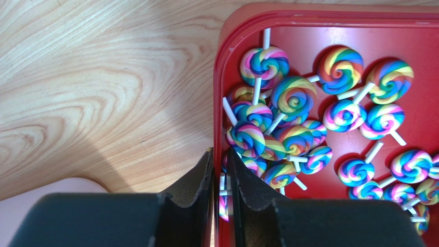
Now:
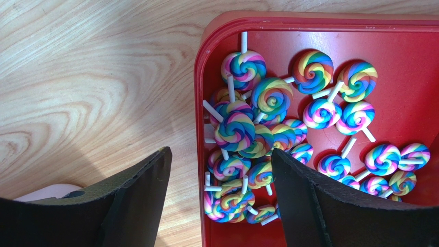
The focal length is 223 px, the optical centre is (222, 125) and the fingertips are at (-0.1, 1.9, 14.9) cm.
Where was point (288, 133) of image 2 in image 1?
[306, 135]
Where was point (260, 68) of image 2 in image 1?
[282, 65]
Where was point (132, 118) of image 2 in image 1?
[146, 115]
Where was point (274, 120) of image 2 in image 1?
[295, 122]
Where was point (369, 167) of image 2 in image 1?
[395, 174]
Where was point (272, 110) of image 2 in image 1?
[293, 111]
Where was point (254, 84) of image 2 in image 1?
[275, 83]
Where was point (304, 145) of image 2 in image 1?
[323, 148]
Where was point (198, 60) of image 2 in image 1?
[218, 57]
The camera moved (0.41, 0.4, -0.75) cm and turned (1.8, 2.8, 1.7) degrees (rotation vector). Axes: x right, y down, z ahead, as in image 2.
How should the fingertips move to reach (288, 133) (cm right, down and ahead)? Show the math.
In image 1: (306, 135)
Lens distortion: small
Without the rotation = (306, 135) rotated by (-1.8, -2.8, -1.7) degrees = (294, 140)
Parallax in y = 140 - 133 = 7 px, too small to triangulate
Estimated depth ≈ 15.5 cm
Right of the camera = (x - centre x) * depth / focal length = (288 - 222) * 15.5 / 223 = 4.6 cm
Down from the camera = (y - centre y) * depth / focal length = (133 - 125) * 15.5 / 223 = 0.6 cm
Offset = (right, down, depth) - fingertips = (4.6, 0.6, 15.5) - (-0.1, 1.9, 14.9) = (4.7, -1.3, 0.6) cm
If I closed now, would that point be between the fingertips? maybe
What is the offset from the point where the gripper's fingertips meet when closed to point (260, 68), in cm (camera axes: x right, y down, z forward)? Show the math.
In image 1: (282, 65)
Lens distortion: small
Without the rotation = (282, 65) rotated by (-1.8, -2.8, -1.7) degrees = (268, 72)
Parallax in x = 268 - 260 = 8 px, too small to triangulate
Estimated depth ≈ 13.5 cm
Right of the camera = (x - centre x) * depth / focal length = (260 - 222) * 13.5 / 223 = 2.3 cm
Down from the camera = (y - centre y) * depth / focal length = (68 - 125) * 13.5 / 223 = -3.5 cm
Offset = (right, down, depth) - fingertips = (2.3, -3.5, 13.5) - (-0.1, 1.9, 14.9) = (2.4, -5.4, -1.4) cm
If I closed now, would that point be between the fingertips? no
